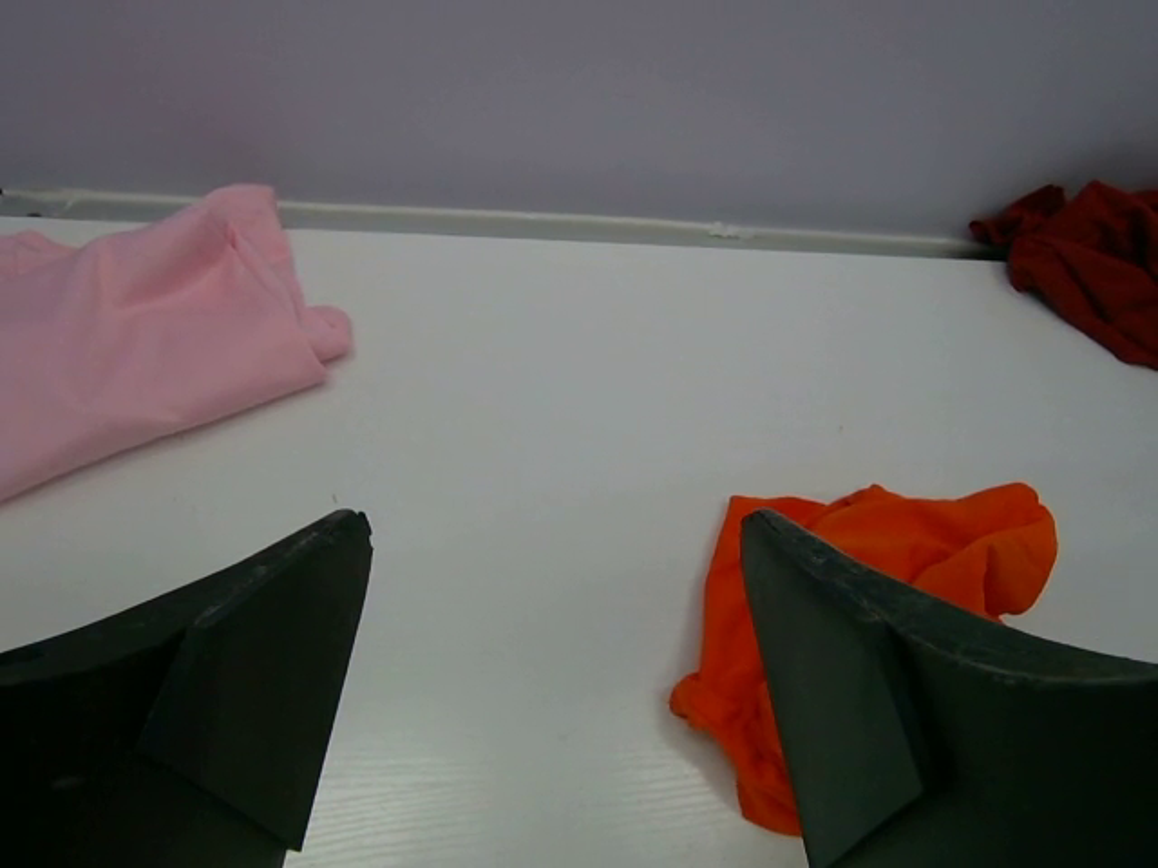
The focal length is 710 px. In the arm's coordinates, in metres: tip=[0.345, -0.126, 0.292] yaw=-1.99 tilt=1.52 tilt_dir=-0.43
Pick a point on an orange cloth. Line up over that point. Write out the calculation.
Orange cloth: at (979, 550)
Spot straight below the gripper: (494, 778)
Gap right in the picture: about 0.228 m
Gap up in the picture: about 0.085 m
Picture right, in the arm's axes = (cos(yaw), sin(yaw)) = (cos(-1.99), sin(-1.99)) = (-0.407, -0.913)
Picture up, in the arm's axes = (-sin(yaw), cos(yaw)) = (0.913, -0.407)
Move = gap right * picture right + gap up * picture up = 0.228 * (-0.407, -0.913) + 0.085 * (0.913, -0.407) = (-0.015, -0.243) m
New position = tip + move = (0.345, -0.126) + (-0.015, -0.243) = (0.330, -0.369) m
Length of the move = sqrt((-0.015)^2 + (-0.243)^2) = 0.243 m
Lined up to begin with (within 0.02 m)? 0.243 >= 0.02, so no
